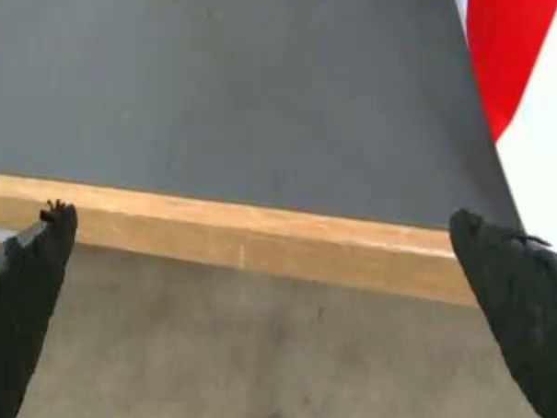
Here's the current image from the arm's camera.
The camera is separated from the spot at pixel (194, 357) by 106 cm.
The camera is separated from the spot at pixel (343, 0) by 36 cm.
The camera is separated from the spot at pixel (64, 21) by 36 cm.
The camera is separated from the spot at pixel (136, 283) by 118 cm.
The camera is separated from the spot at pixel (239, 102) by 28 cm.
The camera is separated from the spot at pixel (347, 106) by 27 cm.
